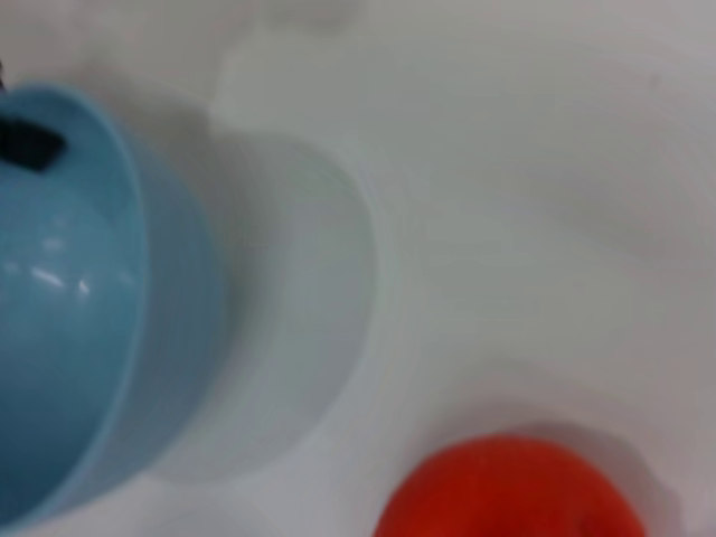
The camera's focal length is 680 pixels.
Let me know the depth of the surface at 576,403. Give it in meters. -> Roughly 0.213 m.
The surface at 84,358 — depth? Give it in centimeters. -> The depth is 28.1 cm.
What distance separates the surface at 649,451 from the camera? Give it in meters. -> It's about 0.201 m away.
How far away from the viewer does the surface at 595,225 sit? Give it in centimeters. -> Depth: 22.6 cm.
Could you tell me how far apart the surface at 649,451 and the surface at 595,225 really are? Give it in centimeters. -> Straight line: 7.3 cm.
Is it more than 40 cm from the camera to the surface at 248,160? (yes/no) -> No.
